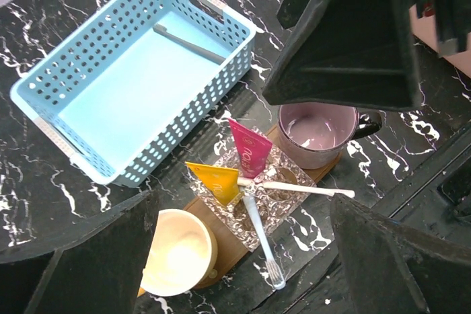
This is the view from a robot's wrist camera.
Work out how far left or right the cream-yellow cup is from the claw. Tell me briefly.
I'd say 6.2 cm left.
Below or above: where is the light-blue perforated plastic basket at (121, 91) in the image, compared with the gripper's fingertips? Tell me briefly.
In the image, the light-blue perforated plastic basket at (121, 91) is above the gripper's fingertips.
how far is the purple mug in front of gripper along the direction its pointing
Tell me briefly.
Approx. 21.5 cm.
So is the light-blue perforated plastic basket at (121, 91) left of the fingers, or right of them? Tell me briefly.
I'd say left.
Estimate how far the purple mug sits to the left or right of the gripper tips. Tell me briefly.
Roughly 10.1 cm right.
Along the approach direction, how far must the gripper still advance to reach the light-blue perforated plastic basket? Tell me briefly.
31.5 cm or so.
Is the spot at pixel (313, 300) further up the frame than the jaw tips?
No.
